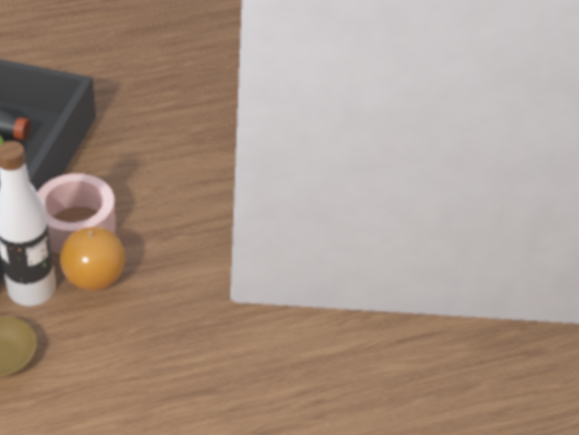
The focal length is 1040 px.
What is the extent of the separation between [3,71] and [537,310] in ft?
2.618

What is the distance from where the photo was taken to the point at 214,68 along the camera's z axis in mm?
1599

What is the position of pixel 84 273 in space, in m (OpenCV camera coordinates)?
(-0.245, 0.067, 1.231)

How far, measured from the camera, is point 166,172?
1432mm

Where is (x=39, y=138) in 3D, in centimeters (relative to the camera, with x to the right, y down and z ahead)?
(-35.8, -11.3, 146.0)

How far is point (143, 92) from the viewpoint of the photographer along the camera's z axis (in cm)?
155.0

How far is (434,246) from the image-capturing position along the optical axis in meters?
1.205

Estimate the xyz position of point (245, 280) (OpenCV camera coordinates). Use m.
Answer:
(-0.053, 0.076, 1.254)

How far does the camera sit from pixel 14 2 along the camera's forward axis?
5.557 feet

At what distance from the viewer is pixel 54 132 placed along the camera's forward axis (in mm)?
1365

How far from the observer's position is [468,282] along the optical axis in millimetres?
1249

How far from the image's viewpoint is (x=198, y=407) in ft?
3.852

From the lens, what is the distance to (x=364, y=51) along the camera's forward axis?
1.007m
